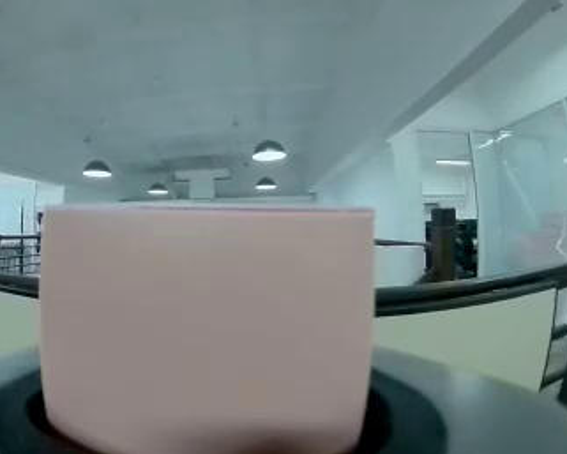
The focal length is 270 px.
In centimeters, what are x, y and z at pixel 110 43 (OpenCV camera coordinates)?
(-203.0, -230.5, 238.1)

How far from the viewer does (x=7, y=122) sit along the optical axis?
2.699 metres

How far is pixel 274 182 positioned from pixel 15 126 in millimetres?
5562

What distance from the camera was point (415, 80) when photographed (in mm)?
1933

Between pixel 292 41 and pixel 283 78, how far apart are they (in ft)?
2.647

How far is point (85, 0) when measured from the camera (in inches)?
65.71

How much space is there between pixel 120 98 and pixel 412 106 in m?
4.121

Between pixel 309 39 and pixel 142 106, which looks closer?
pixel 309 39

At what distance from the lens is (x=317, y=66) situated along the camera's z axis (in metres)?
3.571

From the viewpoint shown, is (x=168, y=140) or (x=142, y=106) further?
(x=168, y=140)

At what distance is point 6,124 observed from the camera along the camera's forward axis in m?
2.681

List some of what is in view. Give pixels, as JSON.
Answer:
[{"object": "folder", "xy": [207, 325]}]

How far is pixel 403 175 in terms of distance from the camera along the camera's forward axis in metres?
3.156

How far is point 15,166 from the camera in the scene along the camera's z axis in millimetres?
3180

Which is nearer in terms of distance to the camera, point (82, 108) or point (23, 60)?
point (23, 60)

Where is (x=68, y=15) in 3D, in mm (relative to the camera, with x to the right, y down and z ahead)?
(-2200, -2337, 1743)

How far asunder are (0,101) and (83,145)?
2163mm

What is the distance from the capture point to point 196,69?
129.09 inches
